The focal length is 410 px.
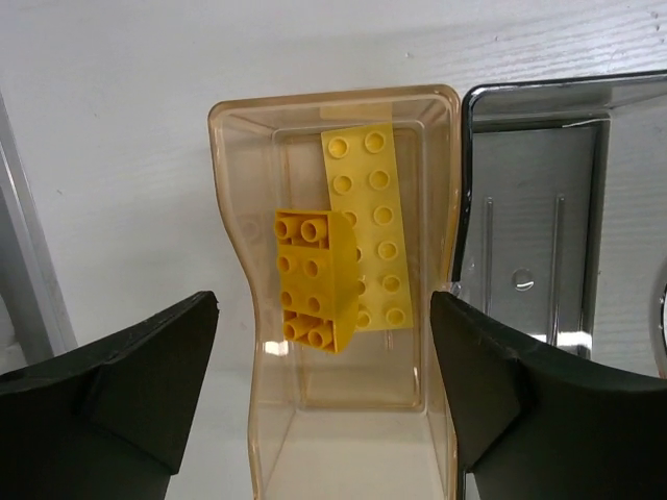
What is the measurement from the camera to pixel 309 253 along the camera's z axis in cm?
17.4

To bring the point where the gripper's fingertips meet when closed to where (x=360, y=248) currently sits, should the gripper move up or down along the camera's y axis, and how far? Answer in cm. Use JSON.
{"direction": "up", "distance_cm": 2.0}

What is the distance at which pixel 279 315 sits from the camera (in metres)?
0.185

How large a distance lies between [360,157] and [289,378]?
0.400 ft

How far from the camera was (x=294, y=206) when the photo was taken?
0.661ft

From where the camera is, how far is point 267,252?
0.179 meters

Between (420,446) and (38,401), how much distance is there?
20.5 centimetres

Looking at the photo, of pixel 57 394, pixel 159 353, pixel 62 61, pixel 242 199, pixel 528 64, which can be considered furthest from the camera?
pixel 62 61

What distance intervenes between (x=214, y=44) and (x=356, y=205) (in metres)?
0.102

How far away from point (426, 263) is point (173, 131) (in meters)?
0.140

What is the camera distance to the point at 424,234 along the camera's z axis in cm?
19.3

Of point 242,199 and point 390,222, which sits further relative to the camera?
point 390,222

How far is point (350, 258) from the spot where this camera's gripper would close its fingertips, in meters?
0.035

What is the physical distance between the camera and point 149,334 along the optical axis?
10.1cm

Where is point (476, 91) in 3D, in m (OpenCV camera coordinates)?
(0.042, -0.049, 0.121)

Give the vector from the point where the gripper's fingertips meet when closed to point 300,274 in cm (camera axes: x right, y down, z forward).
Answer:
(-1.0, -0.8, 2.7)

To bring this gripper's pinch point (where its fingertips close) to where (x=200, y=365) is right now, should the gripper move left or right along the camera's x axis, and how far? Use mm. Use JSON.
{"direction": "left", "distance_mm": 39}

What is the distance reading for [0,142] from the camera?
213 millimetres

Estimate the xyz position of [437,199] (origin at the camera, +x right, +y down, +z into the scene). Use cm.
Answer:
(4.5, -2.5, 18.3)

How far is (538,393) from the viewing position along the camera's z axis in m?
0.071

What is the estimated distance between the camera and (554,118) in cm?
17.7

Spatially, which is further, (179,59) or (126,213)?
(126,213)

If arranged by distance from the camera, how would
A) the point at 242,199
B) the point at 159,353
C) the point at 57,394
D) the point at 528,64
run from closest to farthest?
the point at 57,394 < the point at 159,353 < the point at 242,199 < the point at 528,64

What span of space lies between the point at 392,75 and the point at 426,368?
145mm

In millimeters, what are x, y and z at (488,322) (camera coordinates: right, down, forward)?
(40, 18, 108)

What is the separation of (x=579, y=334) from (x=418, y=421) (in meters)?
0.094

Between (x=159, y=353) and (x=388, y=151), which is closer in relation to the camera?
(x=159, y=353)
